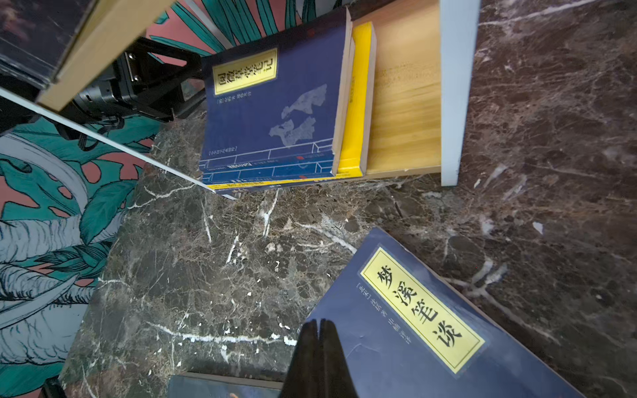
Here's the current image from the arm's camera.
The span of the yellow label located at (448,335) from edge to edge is 1.2 inches.
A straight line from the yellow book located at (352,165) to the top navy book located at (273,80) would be 4.9 inches long.
